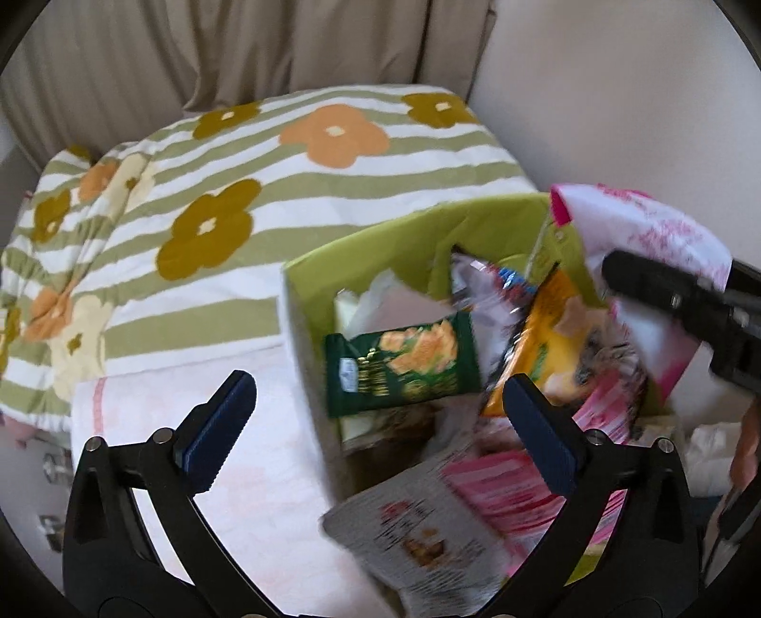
For the pale pink towel at (248, 452) to get to the lime-green box at (376, 238), it must be dragged across the image to the right.
In this shot, the vertical image direction of the lime-green box at (376, 238) with respect to the pale pink towel at (248, 452) is up.
To place the pale pink towel at (248, 452) at the dark green snack pack at (400, 366), the robot would have to move it horizontally to the right in the image.
In image terms, the vertical direction the dark green snack pack at (400, 366) must move to reach the lime-green box at (376, 238) is up.
